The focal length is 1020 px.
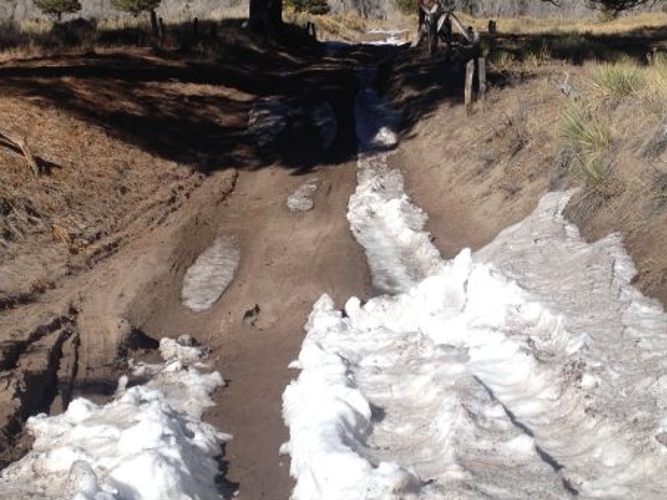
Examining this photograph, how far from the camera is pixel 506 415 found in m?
5.70

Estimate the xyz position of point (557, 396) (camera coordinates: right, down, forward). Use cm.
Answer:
(126, 81, 593)

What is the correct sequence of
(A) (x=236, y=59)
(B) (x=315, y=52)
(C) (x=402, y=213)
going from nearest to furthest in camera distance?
1. (C) (x=402, y=213)
2. (A) (x=236, y=59)
3. (B) (x=315, y=52)

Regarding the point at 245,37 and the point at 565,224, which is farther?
the point at 245,37

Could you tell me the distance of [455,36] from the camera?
20.7 meters

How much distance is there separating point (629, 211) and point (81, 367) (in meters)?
4.42

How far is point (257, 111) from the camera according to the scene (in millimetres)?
16839

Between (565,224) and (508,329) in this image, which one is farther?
(565,224)

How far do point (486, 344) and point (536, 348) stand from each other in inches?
16.8

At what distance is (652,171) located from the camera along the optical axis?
334 inches

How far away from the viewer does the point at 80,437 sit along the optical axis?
5996 mm

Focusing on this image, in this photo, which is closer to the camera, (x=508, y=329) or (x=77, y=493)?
(x=77, y=493)

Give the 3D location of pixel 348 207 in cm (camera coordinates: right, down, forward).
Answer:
(17, -49, 1153)

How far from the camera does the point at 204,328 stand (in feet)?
27.7

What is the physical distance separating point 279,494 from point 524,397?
157 cm

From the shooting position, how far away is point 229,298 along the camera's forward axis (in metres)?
9.05

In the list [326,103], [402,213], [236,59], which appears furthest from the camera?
[236,59]

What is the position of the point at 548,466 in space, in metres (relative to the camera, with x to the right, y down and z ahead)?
(1.04, 1.04, 5.12)

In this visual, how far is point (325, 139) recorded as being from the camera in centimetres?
1495

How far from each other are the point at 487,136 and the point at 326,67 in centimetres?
1119

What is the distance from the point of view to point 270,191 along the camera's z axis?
1237 cm

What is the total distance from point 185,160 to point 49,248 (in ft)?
13.5

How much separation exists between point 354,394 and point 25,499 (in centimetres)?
188
